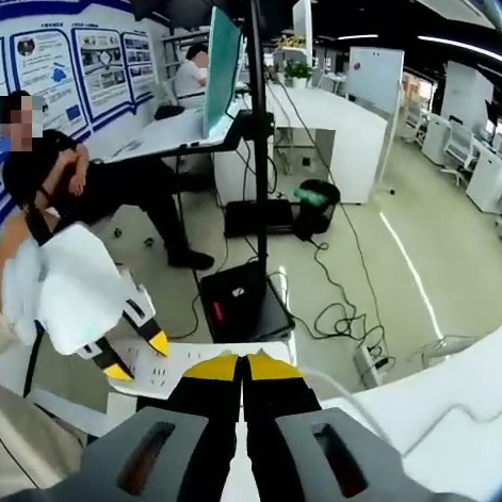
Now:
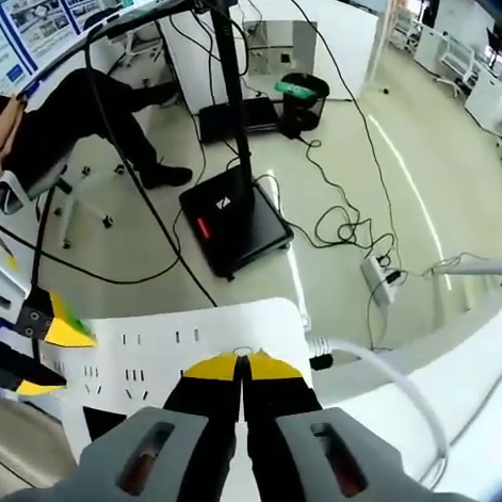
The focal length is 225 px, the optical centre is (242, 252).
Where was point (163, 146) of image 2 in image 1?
[192, 232]
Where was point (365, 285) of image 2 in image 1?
[355, 371]
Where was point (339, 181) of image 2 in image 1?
[341, 281]
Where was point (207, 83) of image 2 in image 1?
[239, 184]
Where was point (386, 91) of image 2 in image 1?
[392, 191]
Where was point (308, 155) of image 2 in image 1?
[316, 256]
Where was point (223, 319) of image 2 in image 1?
[249, 348]
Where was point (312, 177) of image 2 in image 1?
[318, 276]
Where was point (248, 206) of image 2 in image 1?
[260, 297]
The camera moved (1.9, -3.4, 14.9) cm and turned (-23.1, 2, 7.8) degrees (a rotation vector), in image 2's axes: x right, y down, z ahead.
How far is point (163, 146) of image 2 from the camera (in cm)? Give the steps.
Same point in image 1: (192, 232)
Lens distortion: too large to triangulate
Estimated depth ~ 121.6 cm
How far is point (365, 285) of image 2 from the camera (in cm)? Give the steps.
Same point in image 1: (355, 371)
Lens distortion: too large to triangulate
Estimated depth ~ 84.1 cm
